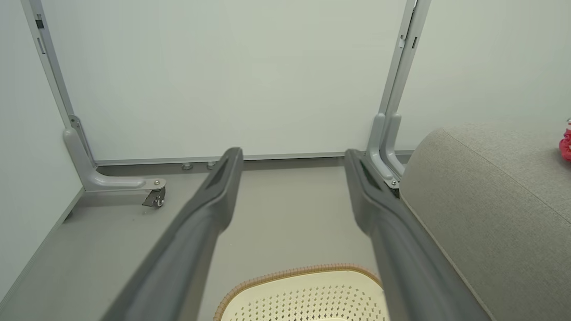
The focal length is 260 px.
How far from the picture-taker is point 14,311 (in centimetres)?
51.3

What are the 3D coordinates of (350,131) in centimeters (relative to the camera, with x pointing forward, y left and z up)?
(92.0, -23.7, 10.3)

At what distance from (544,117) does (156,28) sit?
152.2cm

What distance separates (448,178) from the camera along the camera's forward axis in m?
0.551

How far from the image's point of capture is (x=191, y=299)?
6.5cm

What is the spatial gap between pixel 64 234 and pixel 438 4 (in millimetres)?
1241

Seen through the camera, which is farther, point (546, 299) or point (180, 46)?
point (180, 46)

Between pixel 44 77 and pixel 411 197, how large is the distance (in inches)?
36.15

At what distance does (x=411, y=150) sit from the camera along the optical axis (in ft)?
3.363

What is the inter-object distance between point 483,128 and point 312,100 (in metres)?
0.459

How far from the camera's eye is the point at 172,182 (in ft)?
2.858

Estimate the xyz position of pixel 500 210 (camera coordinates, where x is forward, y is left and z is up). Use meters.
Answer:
(0.441, -0.377, -0.088)

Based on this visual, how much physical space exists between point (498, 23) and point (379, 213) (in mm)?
1081

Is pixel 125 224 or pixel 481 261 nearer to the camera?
pixel 481 261

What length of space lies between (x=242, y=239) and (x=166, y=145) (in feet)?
1.278

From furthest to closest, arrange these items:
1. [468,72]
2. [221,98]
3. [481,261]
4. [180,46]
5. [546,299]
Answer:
[468,72] > [221,98] > [180,46] > [481,261] > [546,299]

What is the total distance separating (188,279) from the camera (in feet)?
0.209

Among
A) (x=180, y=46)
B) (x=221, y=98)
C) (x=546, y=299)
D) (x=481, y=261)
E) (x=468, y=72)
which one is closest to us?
(x=546, y=299)

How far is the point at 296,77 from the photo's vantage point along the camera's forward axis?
76.9cm

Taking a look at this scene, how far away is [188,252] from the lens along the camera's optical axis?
0.068 metres

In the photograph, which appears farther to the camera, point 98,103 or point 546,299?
point 98,103

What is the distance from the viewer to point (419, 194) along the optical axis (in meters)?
0.638

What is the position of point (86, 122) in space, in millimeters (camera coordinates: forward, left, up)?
(730, 580, 110)
